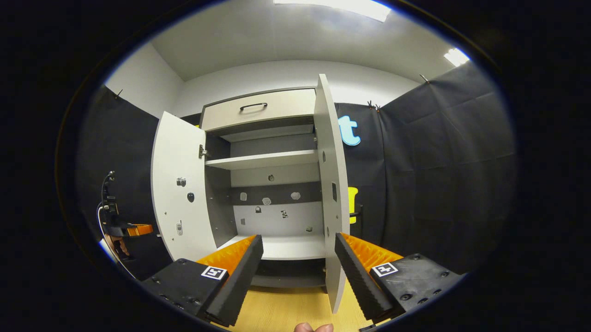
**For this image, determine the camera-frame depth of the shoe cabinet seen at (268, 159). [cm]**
I'd say 47.0 cm.

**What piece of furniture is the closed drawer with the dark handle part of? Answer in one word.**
Cabinet

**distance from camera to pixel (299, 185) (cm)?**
It's about 64.0 cm away.

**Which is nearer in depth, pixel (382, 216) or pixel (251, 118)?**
Pretty sure it's pixel (251, 118).

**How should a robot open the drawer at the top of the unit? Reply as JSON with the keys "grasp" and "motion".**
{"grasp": "close the jaws around the dark handle", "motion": "pull straight outward slowly"}

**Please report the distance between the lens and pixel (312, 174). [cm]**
Its depth is about 63.6 cm.

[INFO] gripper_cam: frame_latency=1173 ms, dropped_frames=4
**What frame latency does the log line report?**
1173 ms

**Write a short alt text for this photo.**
Wide-angle view between gripper jaws of open furniture

